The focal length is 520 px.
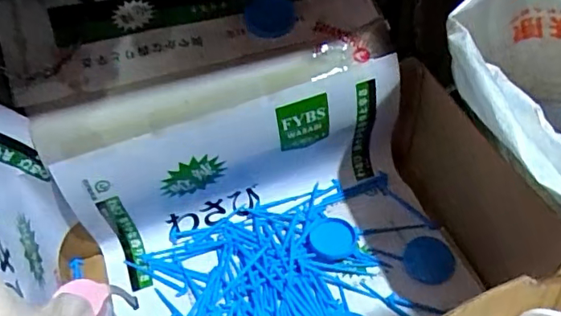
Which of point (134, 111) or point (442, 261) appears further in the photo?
point (442, 261)

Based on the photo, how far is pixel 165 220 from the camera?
34.69 inches

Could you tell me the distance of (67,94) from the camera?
70.9 cm

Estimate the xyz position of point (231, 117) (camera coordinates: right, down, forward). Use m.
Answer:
(-0.073, -0.059, 0.764)

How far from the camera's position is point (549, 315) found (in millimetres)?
450

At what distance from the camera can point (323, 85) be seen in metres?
0.808

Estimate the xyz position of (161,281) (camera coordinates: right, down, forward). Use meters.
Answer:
(-0.194, 0.201, 0.845)

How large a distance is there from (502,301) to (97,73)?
0.571 m

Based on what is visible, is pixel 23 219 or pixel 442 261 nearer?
pixel 23 219

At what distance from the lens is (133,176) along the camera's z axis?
2.517ft

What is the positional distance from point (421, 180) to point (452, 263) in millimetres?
207

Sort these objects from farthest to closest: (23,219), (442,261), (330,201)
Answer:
(330,201) > (442,261) > (23,219)

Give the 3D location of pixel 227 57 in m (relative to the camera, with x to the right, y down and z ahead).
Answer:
(-0.078, -0.147, 0.759)

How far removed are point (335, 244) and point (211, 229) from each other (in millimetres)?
215

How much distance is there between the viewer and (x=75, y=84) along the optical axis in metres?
0.709

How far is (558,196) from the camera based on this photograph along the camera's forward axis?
23.58 inches

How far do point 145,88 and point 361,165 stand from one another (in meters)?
0.427

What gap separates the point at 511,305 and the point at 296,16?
53.0 cm

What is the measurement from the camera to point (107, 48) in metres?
0.720

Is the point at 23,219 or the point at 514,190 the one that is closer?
the point at 23,219

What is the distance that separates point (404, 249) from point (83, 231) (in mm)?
522

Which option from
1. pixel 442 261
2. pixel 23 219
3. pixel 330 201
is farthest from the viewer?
pixel 330 201

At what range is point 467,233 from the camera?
3.389 ft
